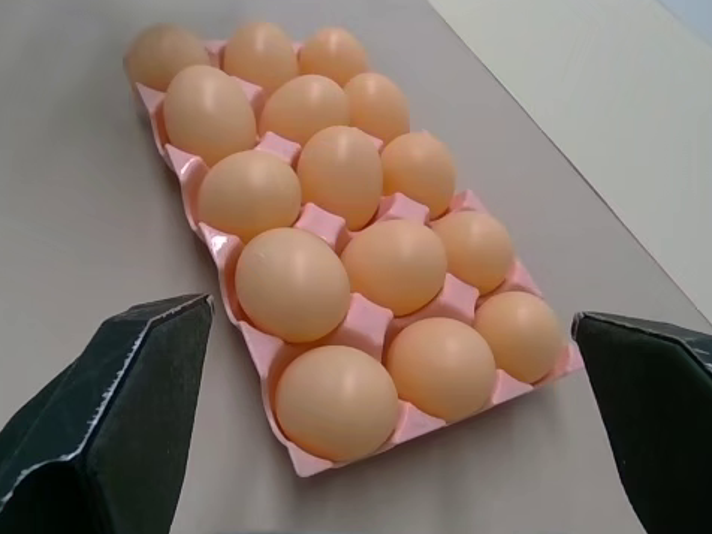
Euclidean the egg carton at pixel (377, 329)–point (174, 376) - 15 cm
the egg carton at pixel (377, 329) camera range - 23 cm
point (91, 418) z distance from camera - 6 cm
camera-to-point (422, 280) distance - 24 cm
